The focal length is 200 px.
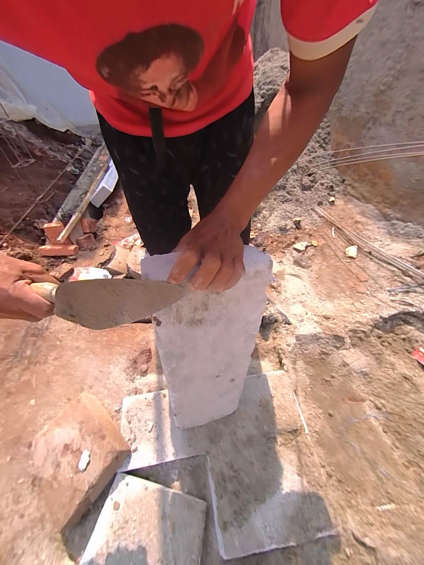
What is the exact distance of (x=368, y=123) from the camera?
3.986 ft

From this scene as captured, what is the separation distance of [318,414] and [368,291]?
635 mm

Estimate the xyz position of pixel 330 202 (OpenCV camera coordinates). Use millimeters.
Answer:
(873, -591, 1456)

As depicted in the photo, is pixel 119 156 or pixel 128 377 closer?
pixel 119 156

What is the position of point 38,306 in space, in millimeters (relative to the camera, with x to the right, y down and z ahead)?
(-242, 34, 275)

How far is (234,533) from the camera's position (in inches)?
20.00

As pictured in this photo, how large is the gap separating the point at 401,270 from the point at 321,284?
0.36m

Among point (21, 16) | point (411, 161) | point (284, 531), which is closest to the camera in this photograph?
point (21, 16)

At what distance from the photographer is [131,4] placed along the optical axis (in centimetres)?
14.8

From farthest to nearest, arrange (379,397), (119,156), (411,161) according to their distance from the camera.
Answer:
(411,161)
(379,397)
(119,156)

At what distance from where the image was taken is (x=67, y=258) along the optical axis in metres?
1.20

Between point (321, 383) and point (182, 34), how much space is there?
974mm

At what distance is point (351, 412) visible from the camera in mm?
715

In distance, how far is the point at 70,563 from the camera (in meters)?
0.50

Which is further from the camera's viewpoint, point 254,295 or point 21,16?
point 254,295

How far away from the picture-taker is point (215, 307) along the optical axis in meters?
0.32

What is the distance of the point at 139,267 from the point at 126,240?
13.14 inches

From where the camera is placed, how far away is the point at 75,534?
542 millimetres

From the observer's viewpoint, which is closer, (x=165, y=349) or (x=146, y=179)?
(x=165, y=349)

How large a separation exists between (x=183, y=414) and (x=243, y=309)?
1.239 feet

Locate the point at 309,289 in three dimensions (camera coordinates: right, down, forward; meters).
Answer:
(0.516, 0.039, 1.047)

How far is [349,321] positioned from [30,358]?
1376 mm

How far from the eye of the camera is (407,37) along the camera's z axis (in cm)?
94.2
